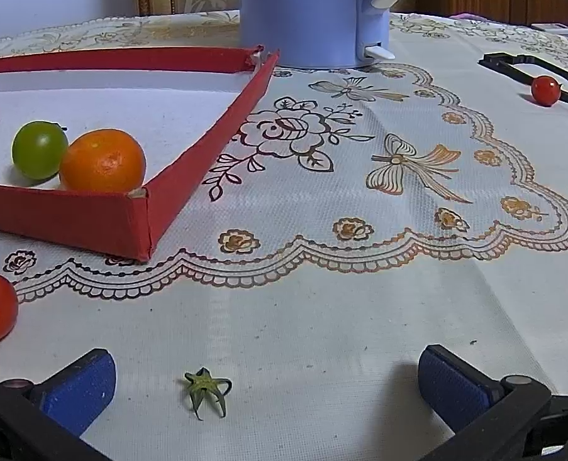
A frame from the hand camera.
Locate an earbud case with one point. No earbud case in view
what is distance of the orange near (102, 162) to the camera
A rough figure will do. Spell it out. Twenty-one centimetres
